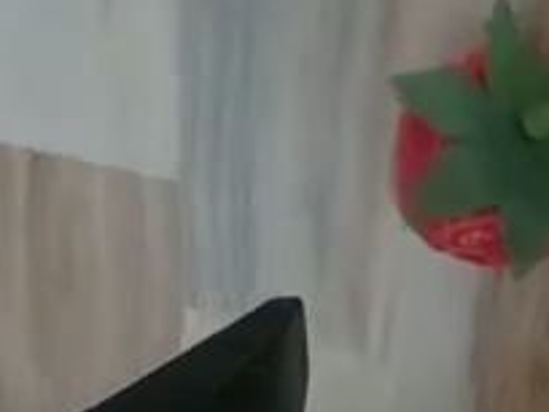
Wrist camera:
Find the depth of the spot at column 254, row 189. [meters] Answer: 0.166 m
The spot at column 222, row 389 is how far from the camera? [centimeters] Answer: 8.1 cm
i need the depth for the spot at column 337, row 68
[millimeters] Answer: 149 mm
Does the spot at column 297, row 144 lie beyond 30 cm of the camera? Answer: no
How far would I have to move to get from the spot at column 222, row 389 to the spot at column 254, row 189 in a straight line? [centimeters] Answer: 8.8 cm
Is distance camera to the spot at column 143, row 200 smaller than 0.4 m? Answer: yes
